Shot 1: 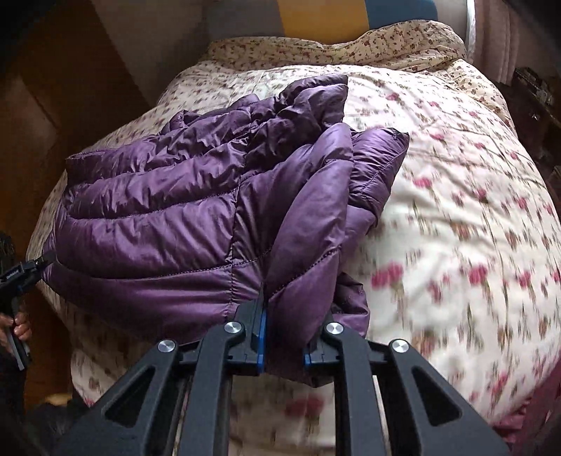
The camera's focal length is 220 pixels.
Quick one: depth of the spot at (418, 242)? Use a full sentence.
In camera coordinates, the spot at (418, 242) has a depth of 171 millimeters.
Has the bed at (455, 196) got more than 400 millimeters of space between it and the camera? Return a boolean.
false
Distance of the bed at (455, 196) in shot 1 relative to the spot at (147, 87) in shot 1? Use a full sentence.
A string stretched from the spot at (147, 87) in shot 1 to the bed at (455, 196) in shot 1 would measure 2086 millimeters.
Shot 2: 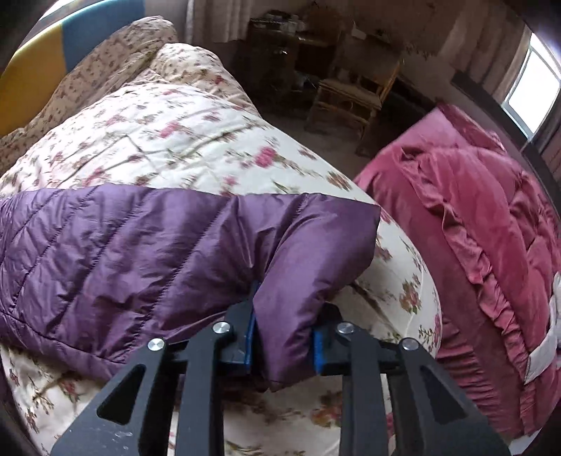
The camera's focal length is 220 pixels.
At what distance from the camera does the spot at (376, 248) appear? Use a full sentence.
Along the camera's viewing axis, the spot at (376, 248) is 159 millimeters out.
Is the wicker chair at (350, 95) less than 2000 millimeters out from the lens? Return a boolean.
true
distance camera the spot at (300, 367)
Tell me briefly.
The depth at the spot at (300, 367) is 70 millimeters.
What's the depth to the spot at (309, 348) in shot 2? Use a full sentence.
The z-distance from the camera to the spot at (309, 348) in shot 2 is 73 millimeters.
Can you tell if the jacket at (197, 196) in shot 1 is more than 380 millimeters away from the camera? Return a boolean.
false
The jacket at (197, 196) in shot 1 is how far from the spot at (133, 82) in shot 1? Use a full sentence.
In the real scene, the spot at (133, 82) in shot 1 and the jacket at (197, 196) in shot 1 are separated by 2018 millimeters, point to point.
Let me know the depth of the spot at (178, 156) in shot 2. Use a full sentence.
The spot at (178, 156) in shot 2 has a depth from the camera of 179 millimeters.
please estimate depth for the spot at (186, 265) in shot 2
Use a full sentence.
Seen from the camera, the spot at (186, 265) in shot 2 lies at a depth of 105 millimeters.
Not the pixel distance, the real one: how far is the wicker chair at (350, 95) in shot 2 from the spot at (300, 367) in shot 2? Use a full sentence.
The Euclidean distance from the wicker chair at (350, 95) in shot 2 to the spot at (300, 367) in shot 2 measures 1245 millimeters.
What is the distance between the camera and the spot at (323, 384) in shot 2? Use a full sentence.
The spot at (323, 384) in shot 2 appears at a camera distance of 103 millimeters.
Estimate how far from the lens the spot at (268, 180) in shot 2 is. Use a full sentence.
The distance from the camera to the spot at (268, 180) in shot 2 is 181 millimeters.
